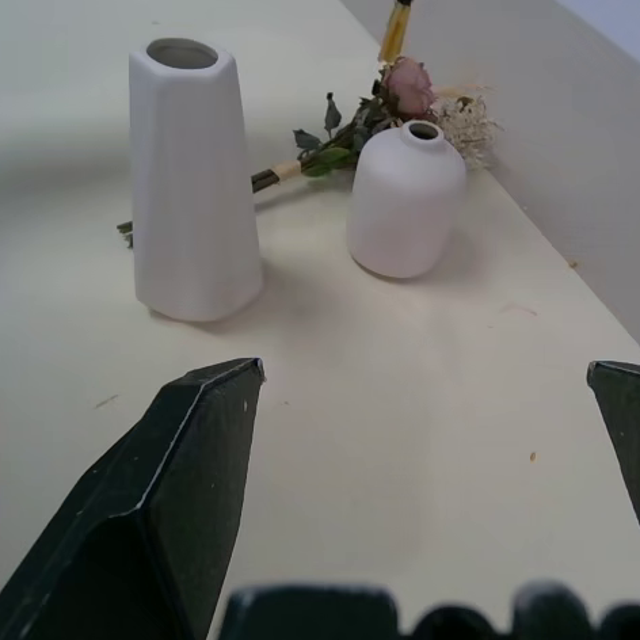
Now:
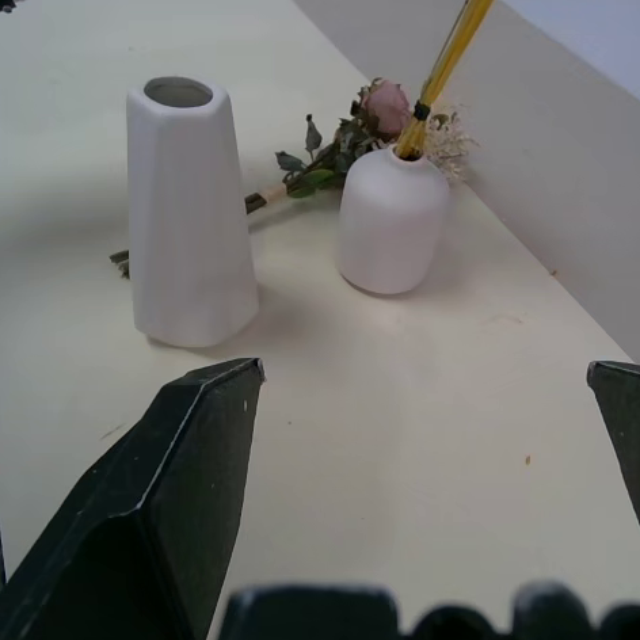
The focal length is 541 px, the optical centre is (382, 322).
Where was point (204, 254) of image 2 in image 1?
[206, 226]
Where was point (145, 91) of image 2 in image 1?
[148, 52]
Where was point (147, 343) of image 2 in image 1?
[148, 315]
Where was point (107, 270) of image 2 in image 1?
[112, 238]
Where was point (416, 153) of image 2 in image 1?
[432, 132]
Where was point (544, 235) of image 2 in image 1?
[565, 225]
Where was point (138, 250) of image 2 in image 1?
[142, 221]
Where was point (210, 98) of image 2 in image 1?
[215, 60]
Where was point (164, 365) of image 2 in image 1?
[166, 337]
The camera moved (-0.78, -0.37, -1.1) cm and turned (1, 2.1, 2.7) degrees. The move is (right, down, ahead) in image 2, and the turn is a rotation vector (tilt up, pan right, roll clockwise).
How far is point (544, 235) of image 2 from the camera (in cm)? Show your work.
In image 1: (565, 225)
Lens distortion: small
Without the rotation = (565, 225) rotated by (-1, -2.1, -2.7) degrees = (538, 228)
Parallax in y = 228 − 235 = -7 px, too small to triangulate
Depth by eye ≈ 49.3 cm
